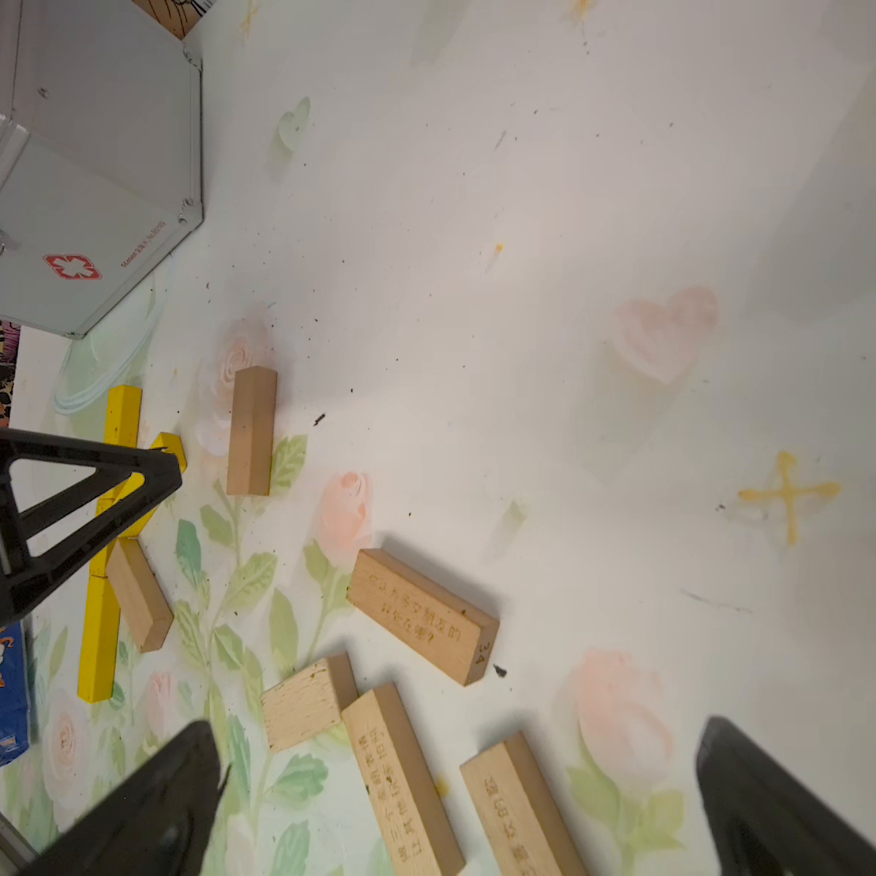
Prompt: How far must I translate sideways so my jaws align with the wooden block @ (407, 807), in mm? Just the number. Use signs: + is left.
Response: +21

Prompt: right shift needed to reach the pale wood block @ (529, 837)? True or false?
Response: true

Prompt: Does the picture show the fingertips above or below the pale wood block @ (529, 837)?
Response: above

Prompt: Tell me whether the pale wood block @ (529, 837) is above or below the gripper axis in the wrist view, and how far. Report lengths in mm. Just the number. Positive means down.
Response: +105

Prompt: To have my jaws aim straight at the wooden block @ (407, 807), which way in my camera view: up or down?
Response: down

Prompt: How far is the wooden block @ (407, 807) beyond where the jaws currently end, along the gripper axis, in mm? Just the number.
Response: 61

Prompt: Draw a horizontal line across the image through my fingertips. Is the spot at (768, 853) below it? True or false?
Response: true

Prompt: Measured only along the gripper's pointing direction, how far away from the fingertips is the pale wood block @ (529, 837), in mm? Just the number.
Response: 39

